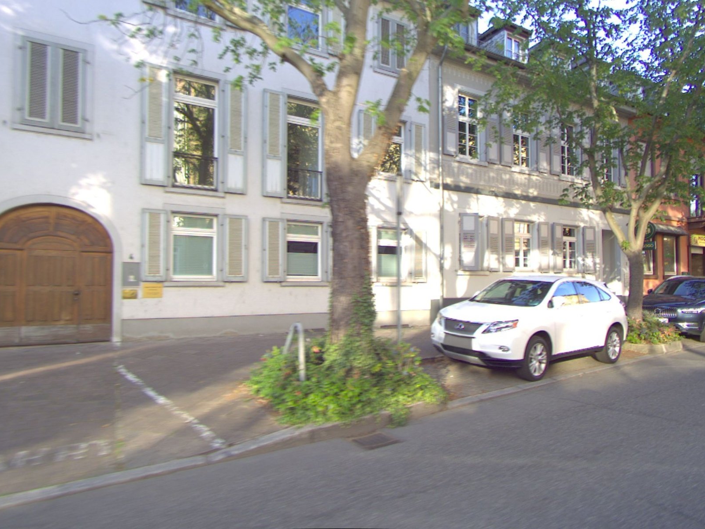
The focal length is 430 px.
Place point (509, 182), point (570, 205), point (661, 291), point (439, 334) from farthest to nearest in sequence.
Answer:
point (570, 205) > point (509, 182) > point (661, 291) > point (439, 334)

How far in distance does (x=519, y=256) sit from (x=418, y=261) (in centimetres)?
476

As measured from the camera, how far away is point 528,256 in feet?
52.3

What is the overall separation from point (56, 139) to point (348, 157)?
6.76m

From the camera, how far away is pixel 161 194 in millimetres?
9667

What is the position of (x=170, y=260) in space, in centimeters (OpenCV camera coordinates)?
(-422, -9, 995)

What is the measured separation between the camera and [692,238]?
21147mm

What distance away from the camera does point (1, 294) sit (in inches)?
328

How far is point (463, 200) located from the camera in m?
14.2

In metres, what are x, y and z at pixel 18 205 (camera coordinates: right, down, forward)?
(-6.64, -1.12, 8.49)

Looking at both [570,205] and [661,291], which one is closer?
[661,291]

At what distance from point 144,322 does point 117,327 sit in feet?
1.72

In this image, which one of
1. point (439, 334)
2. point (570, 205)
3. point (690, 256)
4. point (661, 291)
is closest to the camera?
point (439, 334)

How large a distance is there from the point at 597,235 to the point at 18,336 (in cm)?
1916

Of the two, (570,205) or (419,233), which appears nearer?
(419,233)

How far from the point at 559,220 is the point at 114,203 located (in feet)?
49.3

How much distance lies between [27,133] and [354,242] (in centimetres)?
745

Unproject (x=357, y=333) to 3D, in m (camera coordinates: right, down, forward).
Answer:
(0.06, 0.83, 5.44)

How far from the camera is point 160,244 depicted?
377 inches

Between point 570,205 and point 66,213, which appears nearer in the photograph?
point 66,213

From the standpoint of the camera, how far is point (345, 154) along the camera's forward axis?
5.56m

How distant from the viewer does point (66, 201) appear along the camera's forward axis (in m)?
8.84

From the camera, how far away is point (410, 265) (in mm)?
13005
